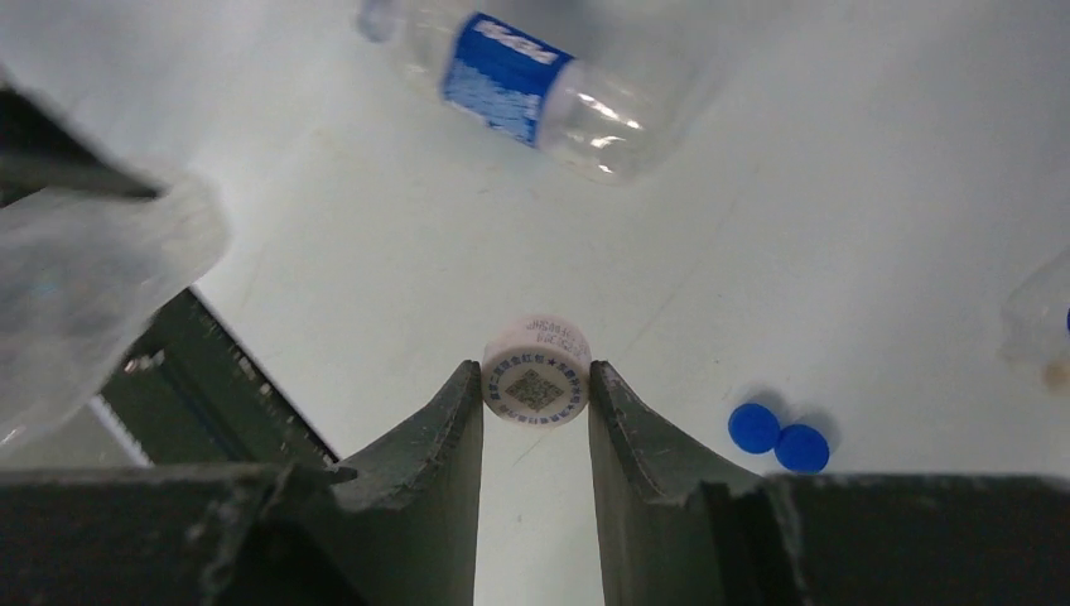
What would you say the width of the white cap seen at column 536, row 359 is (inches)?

1.0 in

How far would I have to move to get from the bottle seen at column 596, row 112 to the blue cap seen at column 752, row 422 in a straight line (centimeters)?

21.4 cm

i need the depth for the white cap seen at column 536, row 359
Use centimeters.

13.2 cm

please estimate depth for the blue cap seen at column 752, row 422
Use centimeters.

33.8 cm

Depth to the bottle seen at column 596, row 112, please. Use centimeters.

32.7 cm

